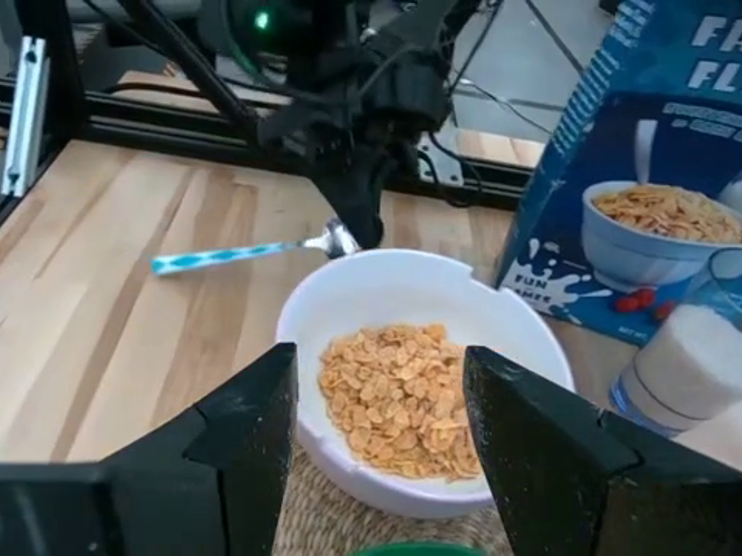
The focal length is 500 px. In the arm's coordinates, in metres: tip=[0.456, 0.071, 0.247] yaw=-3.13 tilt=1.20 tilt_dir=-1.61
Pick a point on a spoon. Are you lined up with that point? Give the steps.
Spoon: at (336, 241)
Going straight down, the gripper lands: below the image
Offset right in the image ≈ 0.011 m
Offset up in the image ≈ 0.278 m
Image right, in the arm's axes = (cos(yaw), sin(yaw)) = (cos(-3.13), sin(-3.13)) = (-1.000, -0.012)
Image up, in the arm's axes = (-sin(yaw), cos(yaw)) = (0.012, -1.000)
Move = offset right × image right + offset up × image up = 0.011 × (-1.000, -0.012) + 0.278 × (0.012, -1.000) = (-0.008, -0.278) m
Target = tip + move = (0.456, 0.071) + (-0.008, -0.278) = (0.448, -0.207) m
Length of the move = √((-0.008)² + (-0.278)²) = 0.278 m
Lined up (within 0.02 m)? 0.278 ≥ 0.02, so no
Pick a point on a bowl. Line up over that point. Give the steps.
Bowl: at (384, 286)
Going straight down, the gripper lands: below the image
Offset right in the image ≈ 0.046 m
Offset up in the image ≈ 0.209 m
Image right, in the arm's axes = (cos(yaw), sin(yaw)) = (cos(-3.13), sin(-3.13)) = (-1.000, -0.012)
Image up, in the arm's axes = (-sin(yaw), cos(yaw)) = (0.012, -1.000)
Move = offset right × image right + offset up × image up = 0.046 × (-1.000, -0.012) + 0.209 × (0.012, -1.000) = (-0.043, -0.210) m
Target = tip + move = (0.456, 0.071) + (-0.043, -0.210) = (0.413, -0.139) m
Length of the move = √((-0.043)² + (-0.210)²) = 0.214 m
Lined up already (within 0.02 m)? 0.214 ≥ 0.02, so no
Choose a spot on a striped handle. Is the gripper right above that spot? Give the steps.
Striped handle: at (173, 263)
Going straight down, the gripper lands: below the image
Offset right in the image ≈ -0.130 m
Offset up in the image ≈ 0.274 m
Image right, in the arm's axes = (cos(yaw), sin(yaw)) = (cos(-3.13), sin(-3.13)) = (-1.000, -0.012)
Image up, in the arm's axes = (-sin(yaw), cos(yaw)) = (0.012, -1.000)
Move = offset right × image right + offset up × image up = -0.130 × (-1.000, -0.012) + 0.274 × (0.012, -1.000) = (0.133, -0.272) m
Target = tip + move = (0.456, 0.071) + (0.133, -0.272) = (0.589, -0.201) m
Length of the move = √(0.133² + (-0.272)²) = 0.303 m
Lined up (within 0.02 m)? 0.303 ≥ 0.02, so no
